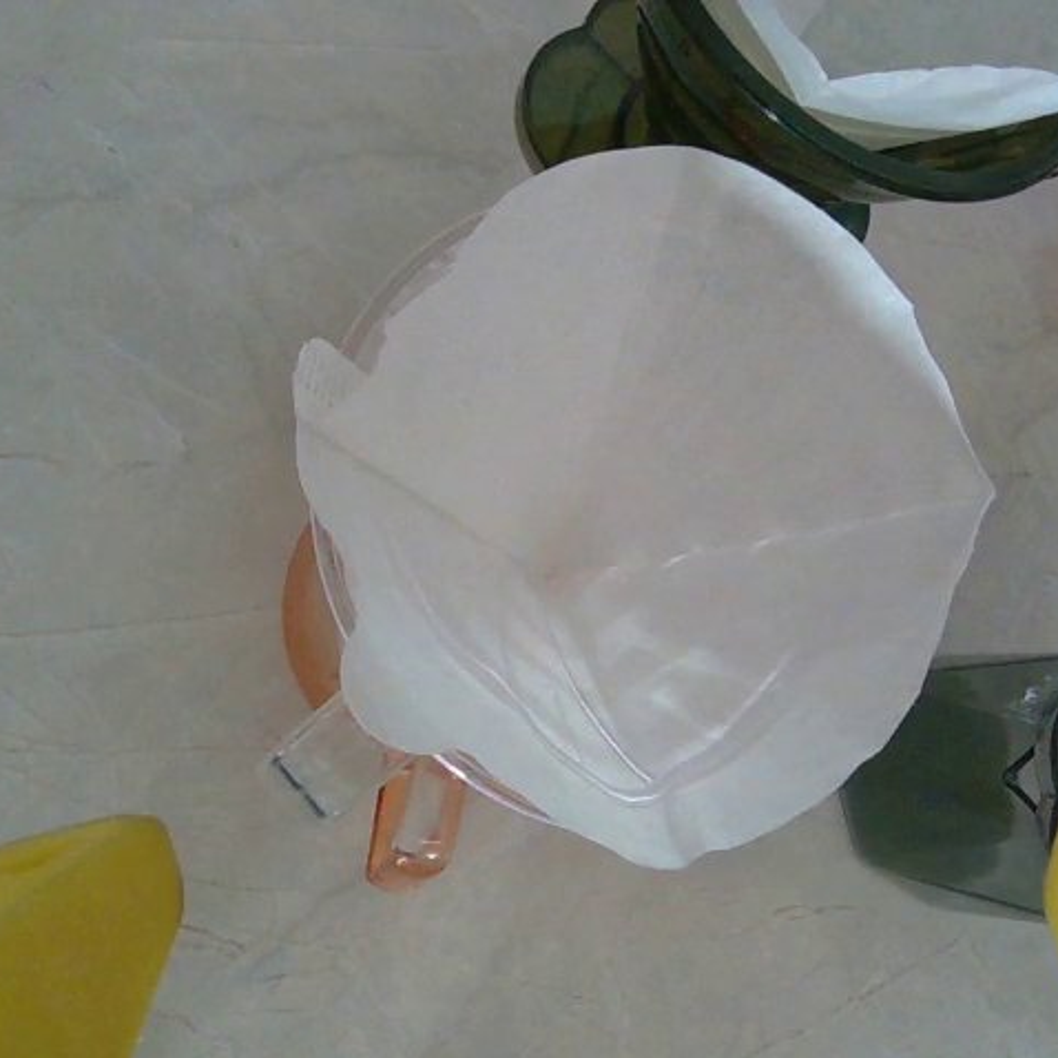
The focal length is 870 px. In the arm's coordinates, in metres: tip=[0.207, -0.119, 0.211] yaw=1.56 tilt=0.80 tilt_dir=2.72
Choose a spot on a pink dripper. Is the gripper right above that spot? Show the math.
Pink dripper: pixel (408, 831)
Where the gripper would land: (392, 807)
Error right in the image: about 0.005 m
Error up in the image: about -0.007 m
Image right, in the arm's axes = (cos(yaw), sin(yaw)) = (cos(1.56), sin(1.56)) = (0.011, 1.000)
Image up, in the arm's axes = (-sin(yaw), cos(yaw)) = (-1.000, 0.011)
Move = error right * image right + error up * image up = 0.005 * (0.011, 1.000) + (-0.007) * (-1.000, 0.011) = (0.007, 0.005) m
New position = tip + move = (0.207, -0.119) + (0.007, 0.005) = (0.214, -0.114) m
Length of the move = sqrt(0.007^2 + 0.005^2) = 0.009 m
Lined up (within 0.02 m)? 0.009 < 0.02, so yes
